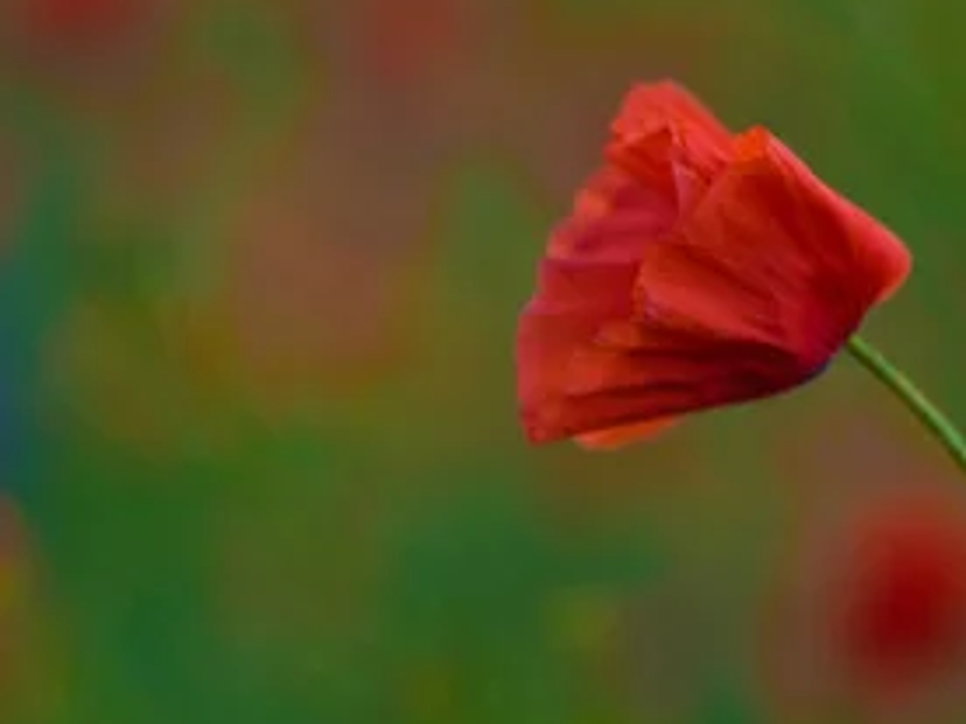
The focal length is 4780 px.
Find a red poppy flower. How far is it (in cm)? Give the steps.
Position in the image: (691, 278)
Opposite edges: (519, 386), (831, 190)
Size in pixels = √((831 − 519)² + (386 − 190)²) = 368 px
Real size ≈ 3.2 cm
Depth = focal length × real size / size in pixels = 4780 × 3.2 / 368 = 41.6 cm
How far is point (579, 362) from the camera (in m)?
0.415
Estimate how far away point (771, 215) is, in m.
0.405
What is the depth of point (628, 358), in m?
0.411
